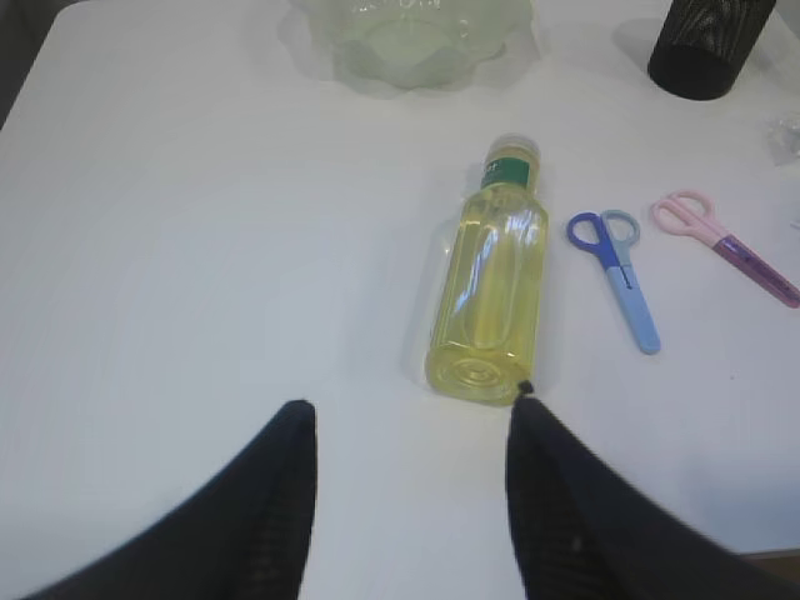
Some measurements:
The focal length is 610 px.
How much lateral travel brings the tool tip in line with the bottle @ 479,359? (in metres)
=> 0.040 m to the right
how far do I still have to push forward to be even with the bottle @ 479,359
(in metres)
=> approx. 0.209 m
Figure out whether the blue scissors @ 613,250 lies left or right of the hand.
=> right
how far forward along the gripper's pointing direction is the blue scissors @ 613,250 relative to the finger tips
(in metres)
=> approx. 0.329 m
